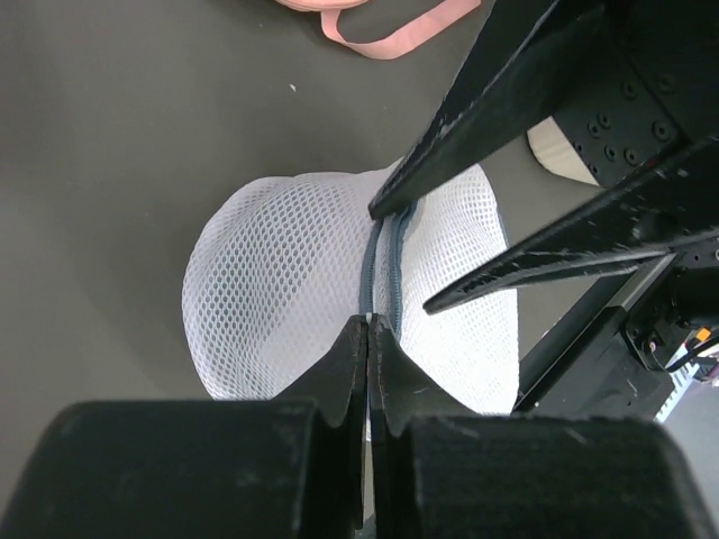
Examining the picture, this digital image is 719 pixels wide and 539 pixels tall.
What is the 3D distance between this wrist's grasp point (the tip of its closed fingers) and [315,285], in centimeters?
4.4

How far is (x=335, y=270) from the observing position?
0.18 metres

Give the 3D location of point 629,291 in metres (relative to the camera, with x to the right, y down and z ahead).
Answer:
(0.283, 0.023, 0.465)

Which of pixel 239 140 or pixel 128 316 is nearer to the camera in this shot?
pixel 128 316

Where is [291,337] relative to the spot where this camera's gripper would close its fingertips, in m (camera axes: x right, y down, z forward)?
(-0.033, 0.010, 0.040)

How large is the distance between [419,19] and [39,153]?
31.3 cm

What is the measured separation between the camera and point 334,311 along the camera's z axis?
0.585ft

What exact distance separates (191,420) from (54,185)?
0.30 metres

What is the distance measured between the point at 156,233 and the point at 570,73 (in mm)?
256

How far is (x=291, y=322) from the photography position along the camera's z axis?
0.19 meters

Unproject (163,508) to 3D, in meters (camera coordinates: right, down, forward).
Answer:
(-0.014, 0.016, 0.030)

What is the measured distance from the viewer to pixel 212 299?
21.2cm

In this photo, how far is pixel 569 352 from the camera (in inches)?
16.92

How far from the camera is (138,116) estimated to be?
0.955ft

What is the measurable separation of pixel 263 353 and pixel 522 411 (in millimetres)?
178

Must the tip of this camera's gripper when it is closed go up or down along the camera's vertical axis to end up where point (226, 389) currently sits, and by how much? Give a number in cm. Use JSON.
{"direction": "down", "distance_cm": 4.1}

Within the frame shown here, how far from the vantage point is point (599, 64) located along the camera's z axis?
12.8cm

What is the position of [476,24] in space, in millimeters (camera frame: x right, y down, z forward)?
(107, -236, 416)

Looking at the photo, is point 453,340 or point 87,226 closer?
point 453,340

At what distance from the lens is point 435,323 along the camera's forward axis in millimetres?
171

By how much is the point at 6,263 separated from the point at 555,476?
31.8 centimetres

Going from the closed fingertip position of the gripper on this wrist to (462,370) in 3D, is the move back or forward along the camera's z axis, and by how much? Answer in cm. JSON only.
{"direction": "forward", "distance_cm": 2.8}

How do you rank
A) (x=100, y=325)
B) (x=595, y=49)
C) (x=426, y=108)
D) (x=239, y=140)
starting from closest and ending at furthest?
(x=595, y=49) < (x=100, y=325) < (x=239, y=140) < (x=426, y=108)

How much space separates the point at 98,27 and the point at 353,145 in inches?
7.44

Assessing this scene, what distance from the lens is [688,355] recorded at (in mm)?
483

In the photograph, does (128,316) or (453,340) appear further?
(128,316)

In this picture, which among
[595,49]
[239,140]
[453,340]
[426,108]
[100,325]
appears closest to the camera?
[595,49]
